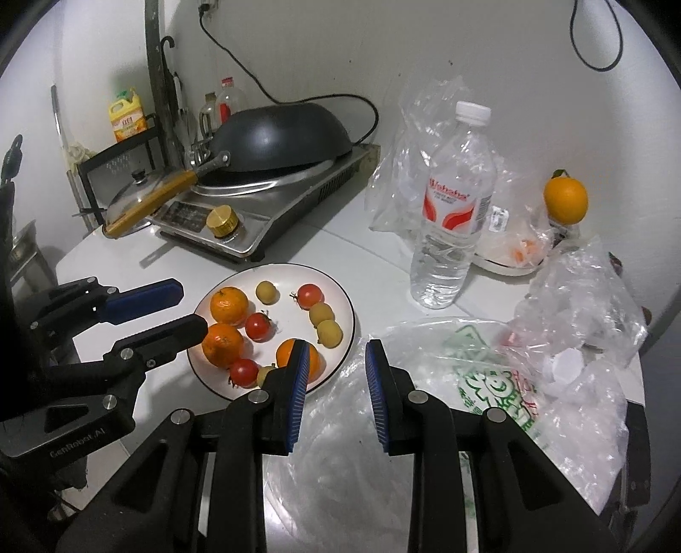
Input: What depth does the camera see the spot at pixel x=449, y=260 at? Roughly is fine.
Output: 249 mm
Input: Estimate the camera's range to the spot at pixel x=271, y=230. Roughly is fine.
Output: 344 mm
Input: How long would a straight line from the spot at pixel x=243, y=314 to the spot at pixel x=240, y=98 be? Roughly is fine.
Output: 608 mm
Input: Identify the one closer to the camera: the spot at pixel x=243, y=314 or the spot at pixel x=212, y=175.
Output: the spot at pixel x=243, y=314
